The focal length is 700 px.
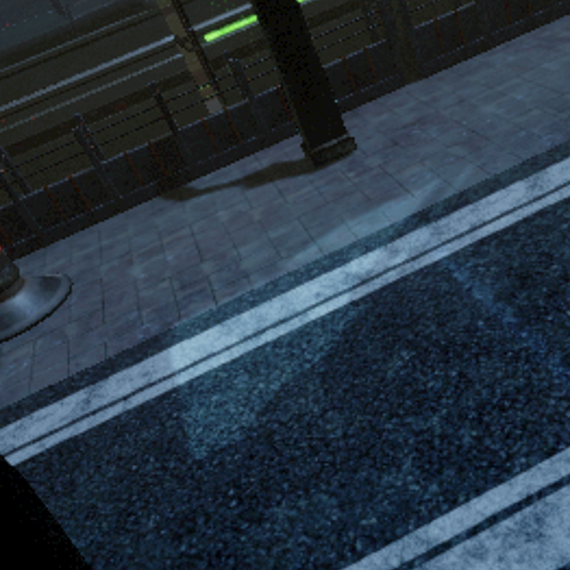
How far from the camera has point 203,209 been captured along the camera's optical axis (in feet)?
32.9

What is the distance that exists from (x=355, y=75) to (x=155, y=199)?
11.7ft

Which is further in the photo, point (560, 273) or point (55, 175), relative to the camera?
point (55, 175)

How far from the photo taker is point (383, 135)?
9813 mm

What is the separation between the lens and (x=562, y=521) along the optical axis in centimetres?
379

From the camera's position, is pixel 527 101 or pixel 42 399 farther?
pixel 527 101

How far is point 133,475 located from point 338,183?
471 cm

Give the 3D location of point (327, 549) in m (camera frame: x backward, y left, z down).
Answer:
(-4.36, -0.28, 1.71)

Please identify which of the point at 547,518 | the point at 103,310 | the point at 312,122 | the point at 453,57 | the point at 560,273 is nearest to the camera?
the point at 547,518

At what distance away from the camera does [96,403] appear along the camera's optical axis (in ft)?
22.8

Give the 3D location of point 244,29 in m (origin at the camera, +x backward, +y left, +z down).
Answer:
(-11.79, 0.52, -3.97)

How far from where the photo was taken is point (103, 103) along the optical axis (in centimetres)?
1186

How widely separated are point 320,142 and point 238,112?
6.13ft

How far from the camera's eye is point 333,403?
218 inches

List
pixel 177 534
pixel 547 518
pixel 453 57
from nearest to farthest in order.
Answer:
pixel 547 518 < pixel 177 534 < pixel 453 57

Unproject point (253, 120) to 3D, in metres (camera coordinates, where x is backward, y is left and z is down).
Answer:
(-10.98, 0.38, -2.40)

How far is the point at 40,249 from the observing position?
36.5 ft

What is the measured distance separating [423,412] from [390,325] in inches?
48.3

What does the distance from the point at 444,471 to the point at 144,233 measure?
21.6ft

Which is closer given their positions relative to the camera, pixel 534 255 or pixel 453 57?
pixel 534 255

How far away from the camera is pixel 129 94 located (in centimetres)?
1188

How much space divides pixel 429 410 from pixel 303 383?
1.27m

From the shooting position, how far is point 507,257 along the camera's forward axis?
6247mm
